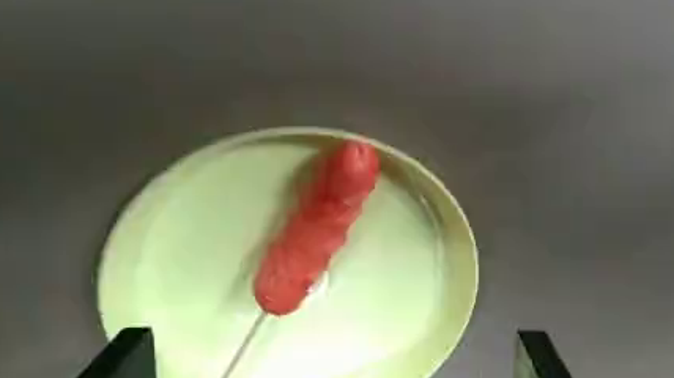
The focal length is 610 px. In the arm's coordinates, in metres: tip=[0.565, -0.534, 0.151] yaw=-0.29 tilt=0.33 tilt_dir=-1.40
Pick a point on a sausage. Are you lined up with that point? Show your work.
Sausage: pixel (317, 224)
Where the gripper would land: (310, 122)
Gap right in the picture ≈ -0.001 m
Gap up in the picture ≈ -0.041 m
Picture right, in the arm's axes = (cos(yaw), sin(yaw)) = (cos(-0.29), sin(-0.29)) = (0.958, -0.286)
Picture up, in the arm's axes = (-sin(yaw), cos(yaw)) = (0.286, 0.958)
Move = gap right × picture right + gap up × picture up = -0.001 × (0.958, -0.286) + (-0.041) × (0.286, 0.958) = (-0.013, -0.039) m
Goal = tip + move = (0.565, -0.534) + (-0.013, -0.039) = (0.552, -0.573) m
Length of the move = √((-0.013)² + (-0.039)²) = 0.041 m
Lined up (within 0.02 m)? 0.041 ≥ 0.02, so no
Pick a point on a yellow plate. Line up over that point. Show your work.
Yellow plate: pixel (385, 339)
Where the gripper would land: (310, 122)
Gap right in the picture ≈ 0.034 m
Gap up in the picture ≈ -0.130 m
Picture right, in the arm's axes = (cos(yaw), sin(yaw)) = (cos(-0.29), sin(-0.29)) = (0.958, -0.286)
Picture up, in the arm's axes = (-sin(yaw), cos(yaw)) = (0.286, 0.958)
Move = gap right × picture right + gap up × picture up = 0.034 × (0.958, -0.286) + (-0.130) × (0.286, 0.958) = (-0.005, -0.134) m
Goal = tip + move = (0.565, -0.534) + (-0.005, -0.134) = (0.560, -0.668) m
Length of the move = √((-0.005)² + (-0.134)²) = 0.134 m
Lined up to begin with (within 0.02 m)? 0.134 ≥ 0.02, so no
